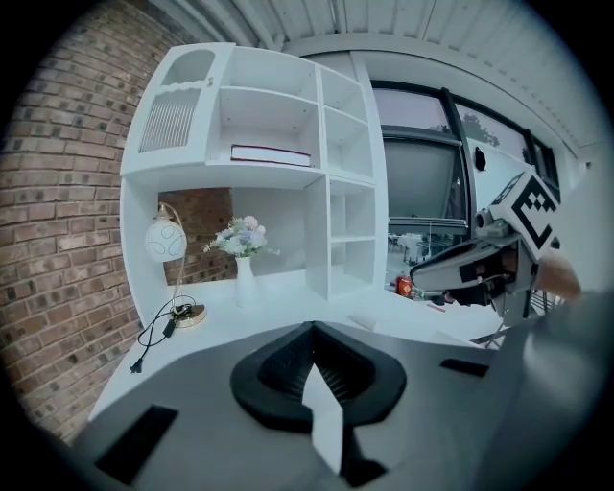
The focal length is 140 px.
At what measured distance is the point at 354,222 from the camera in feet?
2.512

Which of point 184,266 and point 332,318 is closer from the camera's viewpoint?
point 332,318

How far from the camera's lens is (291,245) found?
1002mm

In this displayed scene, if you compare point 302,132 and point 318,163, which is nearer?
point 318,163

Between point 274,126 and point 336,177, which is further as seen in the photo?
point 274,126

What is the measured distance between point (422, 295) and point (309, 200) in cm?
119.1

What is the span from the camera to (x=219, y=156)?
20.24 inches

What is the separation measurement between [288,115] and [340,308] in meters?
0.842

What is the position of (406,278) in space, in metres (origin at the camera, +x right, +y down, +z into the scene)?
(0.886, 0.274, 1.176)

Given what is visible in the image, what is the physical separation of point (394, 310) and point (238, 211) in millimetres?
1159

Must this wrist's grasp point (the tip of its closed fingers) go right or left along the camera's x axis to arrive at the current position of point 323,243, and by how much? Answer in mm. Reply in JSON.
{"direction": "right", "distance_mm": 46}

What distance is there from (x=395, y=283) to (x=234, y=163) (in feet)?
4.907

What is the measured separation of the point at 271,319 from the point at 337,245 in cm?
59.5

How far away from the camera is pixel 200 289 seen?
54.9cm

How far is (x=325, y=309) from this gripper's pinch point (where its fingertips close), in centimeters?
43.9

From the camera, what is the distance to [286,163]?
43.2cm

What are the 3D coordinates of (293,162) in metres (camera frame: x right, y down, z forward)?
(-0.057, -0.291, 0.442)

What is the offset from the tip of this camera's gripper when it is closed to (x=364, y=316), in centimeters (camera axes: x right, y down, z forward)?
(15.7, 15.5, 29.3)

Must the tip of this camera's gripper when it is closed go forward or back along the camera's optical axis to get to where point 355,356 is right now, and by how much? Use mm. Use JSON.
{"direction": "back", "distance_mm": 48}

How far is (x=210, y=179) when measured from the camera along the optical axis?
1.469ft

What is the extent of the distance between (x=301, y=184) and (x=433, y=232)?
3.730 ft

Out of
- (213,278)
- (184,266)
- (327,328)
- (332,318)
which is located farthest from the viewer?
(213,278)

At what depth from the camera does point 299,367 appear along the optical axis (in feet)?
0.275

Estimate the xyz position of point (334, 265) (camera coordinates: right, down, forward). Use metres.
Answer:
(0.146, 0.098, 0.854)

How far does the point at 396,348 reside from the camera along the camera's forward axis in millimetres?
60

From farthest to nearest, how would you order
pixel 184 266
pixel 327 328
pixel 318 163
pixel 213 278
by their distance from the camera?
pixel 213 278, pixel 184 266, pixel 318 163, pixel 327 328

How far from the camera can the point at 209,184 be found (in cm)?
49.4
